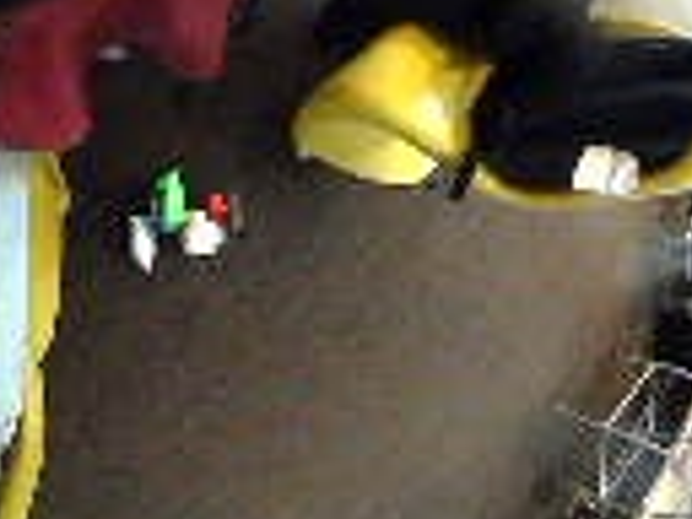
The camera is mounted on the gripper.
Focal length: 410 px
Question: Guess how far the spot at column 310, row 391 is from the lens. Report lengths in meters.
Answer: roughly 1.148m

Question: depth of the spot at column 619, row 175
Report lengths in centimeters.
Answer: roughly 60.4cm

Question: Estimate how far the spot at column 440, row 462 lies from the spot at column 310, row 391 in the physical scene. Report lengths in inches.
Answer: roughly 22.4in

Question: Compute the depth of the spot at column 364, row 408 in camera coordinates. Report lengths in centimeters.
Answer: roughly 122.1cm

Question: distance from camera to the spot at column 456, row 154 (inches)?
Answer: roughly 28.4in

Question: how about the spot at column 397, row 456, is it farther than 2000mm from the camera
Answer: no

